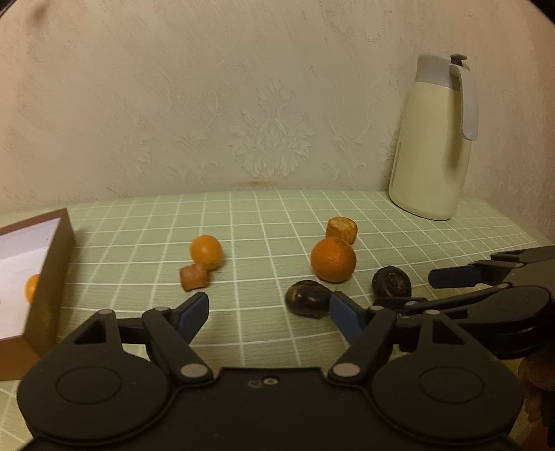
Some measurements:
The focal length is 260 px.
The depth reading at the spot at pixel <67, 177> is 14.0 inches.
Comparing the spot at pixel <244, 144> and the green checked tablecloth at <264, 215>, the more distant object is the spot at pixel <244, 144>.
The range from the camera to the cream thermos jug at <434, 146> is 12.4 inches.
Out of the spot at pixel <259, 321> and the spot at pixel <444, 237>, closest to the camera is the spot at pixel <259, 321>.
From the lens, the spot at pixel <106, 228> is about 11.7 inches away.
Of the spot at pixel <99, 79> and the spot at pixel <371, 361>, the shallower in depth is the spot at pixel <371, 361>.
